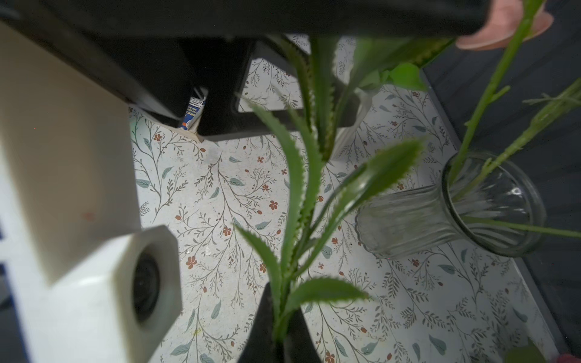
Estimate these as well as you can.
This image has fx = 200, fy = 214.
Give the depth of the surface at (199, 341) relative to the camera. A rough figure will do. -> 31 centimeters
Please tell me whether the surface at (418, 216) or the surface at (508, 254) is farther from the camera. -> the surface at (418, 216)
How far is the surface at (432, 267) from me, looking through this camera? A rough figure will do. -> 37 centimeters
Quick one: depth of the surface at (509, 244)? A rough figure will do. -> 18 centimeters
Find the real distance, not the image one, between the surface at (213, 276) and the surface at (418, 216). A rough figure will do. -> 32 centimeters
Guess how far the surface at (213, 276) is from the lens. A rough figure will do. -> 34 centimeters
